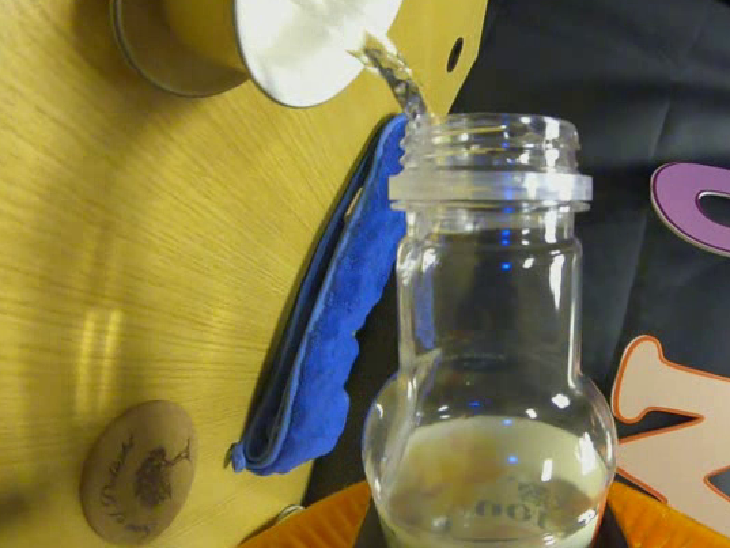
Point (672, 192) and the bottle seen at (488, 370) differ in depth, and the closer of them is the bottle seen at (488, 370).
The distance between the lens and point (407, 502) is 8.8 cm.
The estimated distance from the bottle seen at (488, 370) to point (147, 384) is 17.0 cm.
